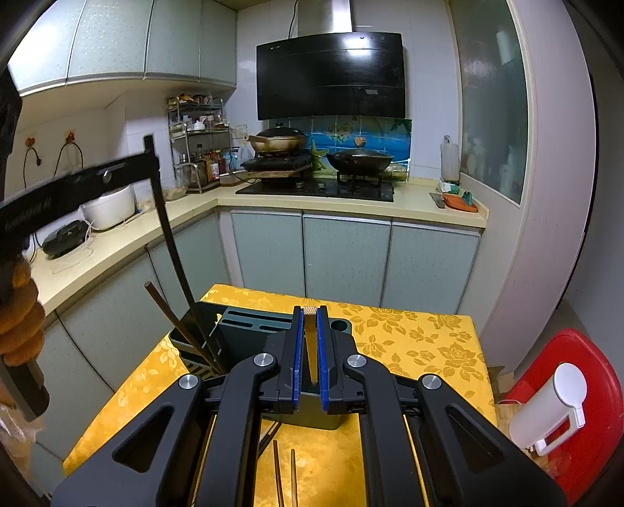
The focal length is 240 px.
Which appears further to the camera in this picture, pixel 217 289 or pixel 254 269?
pixel 254 269

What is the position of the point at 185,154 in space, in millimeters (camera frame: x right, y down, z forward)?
(-735, -598, 1188)

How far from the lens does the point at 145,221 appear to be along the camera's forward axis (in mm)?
852

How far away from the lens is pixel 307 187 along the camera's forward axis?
1125 millimetres

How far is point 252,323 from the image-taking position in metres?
0.267

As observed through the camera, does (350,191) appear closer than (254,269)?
Yes

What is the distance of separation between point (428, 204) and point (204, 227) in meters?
0.999

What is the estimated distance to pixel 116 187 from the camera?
101 mm

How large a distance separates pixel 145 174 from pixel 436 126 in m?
1.446

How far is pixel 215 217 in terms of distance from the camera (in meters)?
1.113

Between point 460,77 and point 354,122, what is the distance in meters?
0.730

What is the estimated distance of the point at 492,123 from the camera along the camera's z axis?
24.81 inches

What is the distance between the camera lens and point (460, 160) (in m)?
1.098

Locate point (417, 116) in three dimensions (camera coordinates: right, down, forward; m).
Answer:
(0.613, -0.793, 1.096)

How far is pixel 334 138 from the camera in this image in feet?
4.304

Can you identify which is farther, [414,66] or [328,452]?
[414,66]

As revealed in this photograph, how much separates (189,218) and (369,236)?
755 mm
